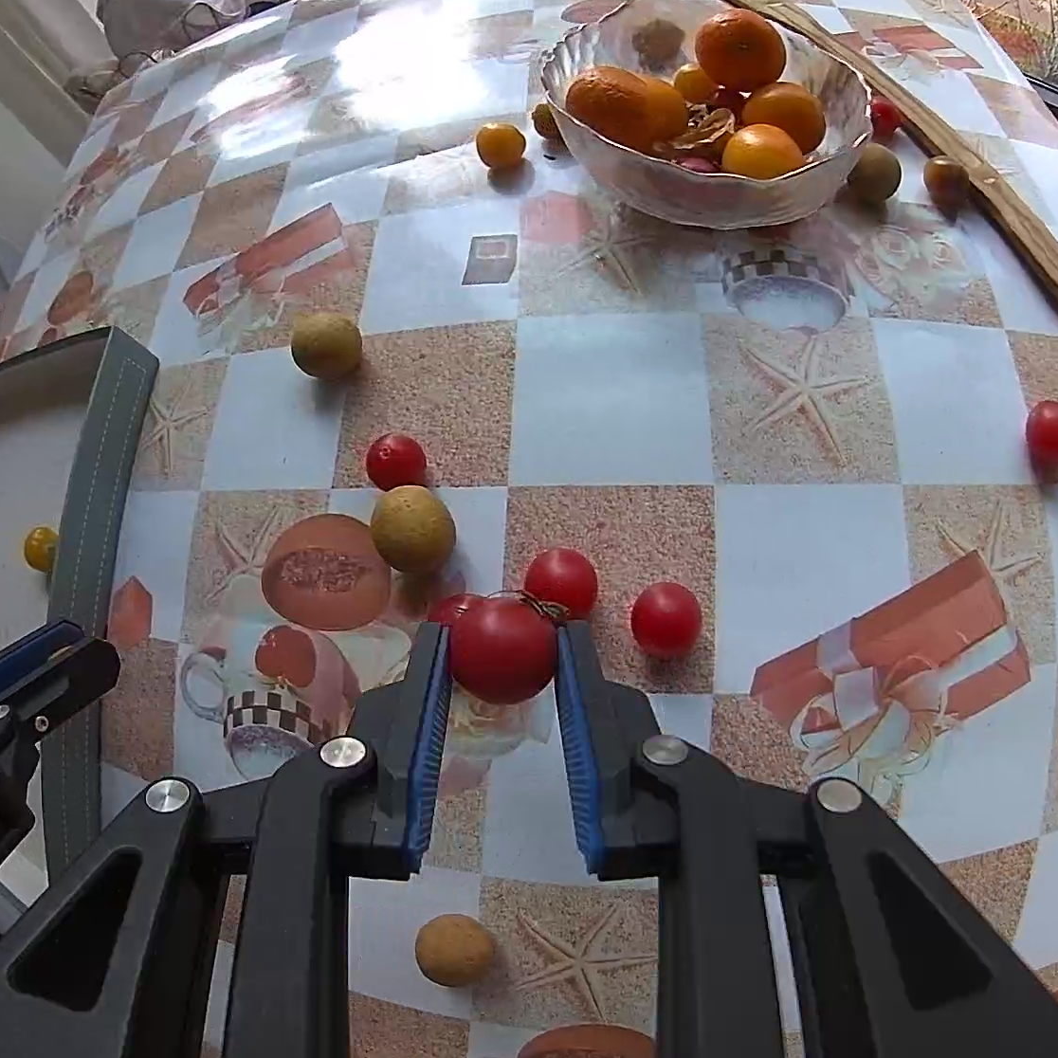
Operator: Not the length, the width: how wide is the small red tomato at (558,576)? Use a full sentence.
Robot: A gripper closing on the small red tomato at (558,576) needs an opening of about 0.8 inches.
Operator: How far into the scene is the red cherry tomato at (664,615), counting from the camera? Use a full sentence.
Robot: Relative to the camera, the red cherry tomato at (664,615) sits at a depth of 5.9 inches.
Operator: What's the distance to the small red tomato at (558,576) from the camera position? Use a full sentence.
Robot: The z-distance from the camera to the small red tomato at (558,576) is 6.3 inches.
